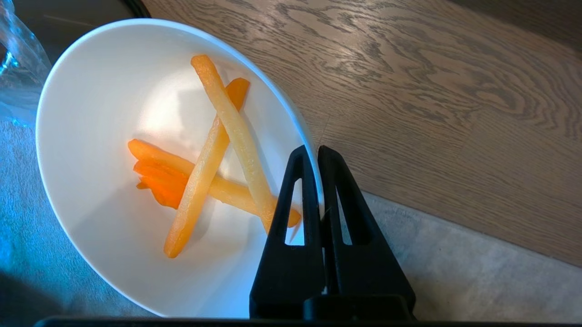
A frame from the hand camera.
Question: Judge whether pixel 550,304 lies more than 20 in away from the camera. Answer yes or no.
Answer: yes

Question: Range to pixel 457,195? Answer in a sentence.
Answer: That's 26.7 in.

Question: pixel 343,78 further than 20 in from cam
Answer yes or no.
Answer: yes

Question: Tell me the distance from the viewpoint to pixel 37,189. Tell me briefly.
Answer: Somewhere near 28.7 in.

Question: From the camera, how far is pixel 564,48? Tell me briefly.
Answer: Maybe 22.9 in.

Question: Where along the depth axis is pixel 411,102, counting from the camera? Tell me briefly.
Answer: About 24.5 in from the camera.

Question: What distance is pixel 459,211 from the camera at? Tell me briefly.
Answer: 27.1 in from the camera.

